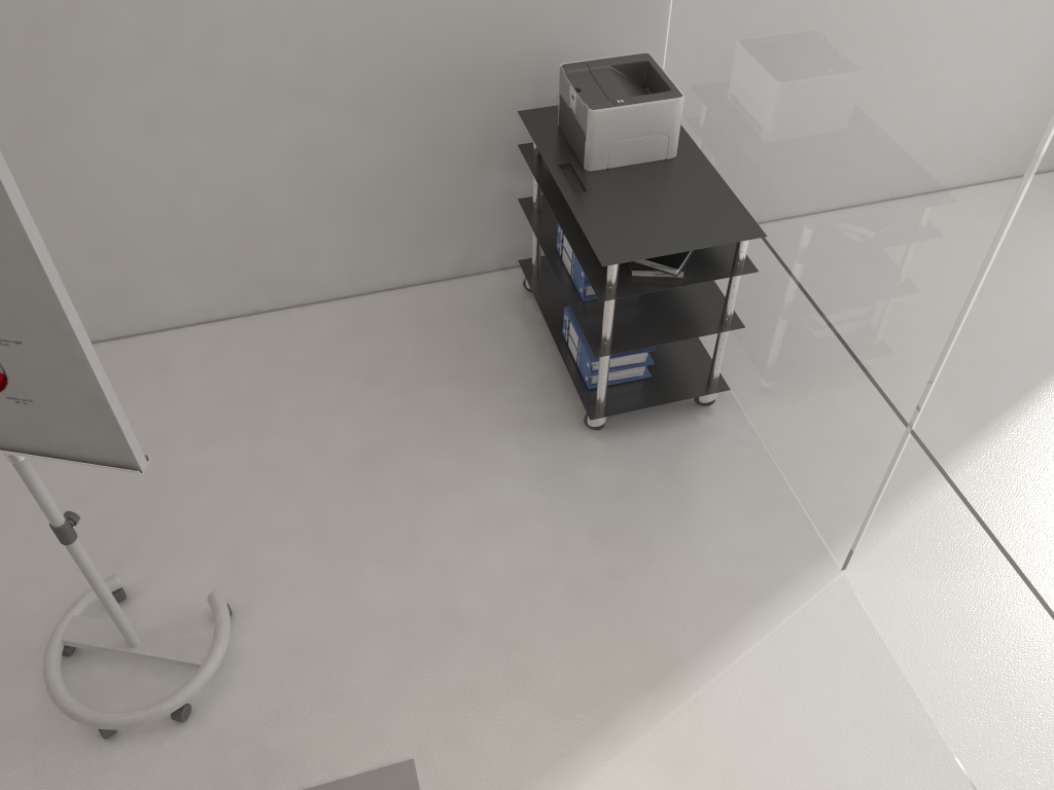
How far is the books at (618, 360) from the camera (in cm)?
352.7
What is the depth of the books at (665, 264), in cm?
306.0
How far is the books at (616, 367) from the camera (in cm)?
358.0
